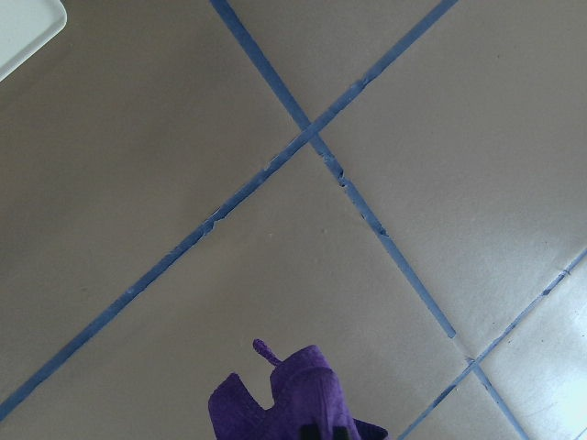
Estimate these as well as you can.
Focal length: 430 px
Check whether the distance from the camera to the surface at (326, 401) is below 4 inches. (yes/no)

no

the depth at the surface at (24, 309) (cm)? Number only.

29.8

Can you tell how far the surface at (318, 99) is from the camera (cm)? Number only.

33.5

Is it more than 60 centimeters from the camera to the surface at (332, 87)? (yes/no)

no

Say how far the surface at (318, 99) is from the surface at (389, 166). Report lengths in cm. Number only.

9.6

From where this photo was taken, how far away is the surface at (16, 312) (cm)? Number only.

29.6

